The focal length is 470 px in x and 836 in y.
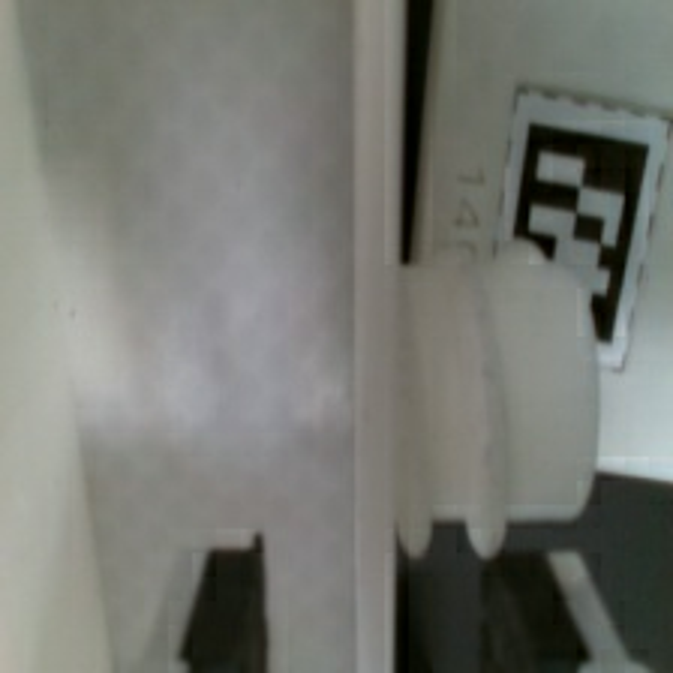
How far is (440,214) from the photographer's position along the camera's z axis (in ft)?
0.254

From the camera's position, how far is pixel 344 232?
89 mm

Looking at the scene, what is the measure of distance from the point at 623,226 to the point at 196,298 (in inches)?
2.98

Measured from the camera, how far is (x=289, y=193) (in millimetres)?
87

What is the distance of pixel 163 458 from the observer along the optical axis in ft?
0.326

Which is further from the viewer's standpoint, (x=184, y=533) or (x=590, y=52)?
(x=184, y=533)

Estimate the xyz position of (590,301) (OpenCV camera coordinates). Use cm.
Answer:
(4.2, -0.3, 8.1)

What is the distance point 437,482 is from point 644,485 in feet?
0.235

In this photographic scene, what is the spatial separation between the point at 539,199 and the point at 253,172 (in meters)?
0.049

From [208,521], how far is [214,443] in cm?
1.1

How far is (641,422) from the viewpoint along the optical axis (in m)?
0.085

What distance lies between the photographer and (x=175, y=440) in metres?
0.098

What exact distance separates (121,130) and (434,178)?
5.5cm

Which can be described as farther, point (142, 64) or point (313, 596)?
point (313, 596)

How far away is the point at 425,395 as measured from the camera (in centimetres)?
5.6

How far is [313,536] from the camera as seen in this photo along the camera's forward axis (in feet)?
0.338

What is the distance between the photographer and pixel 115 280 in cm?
9.1

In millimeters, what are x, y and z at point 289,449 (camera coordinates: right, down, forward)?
(-11, 14, 99)

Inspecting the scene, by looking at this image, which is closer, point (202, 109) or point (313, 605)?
point (202, 109)

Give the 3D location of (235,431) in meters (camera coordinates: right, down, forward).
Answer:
(-0.022, 0.012, 0.098)
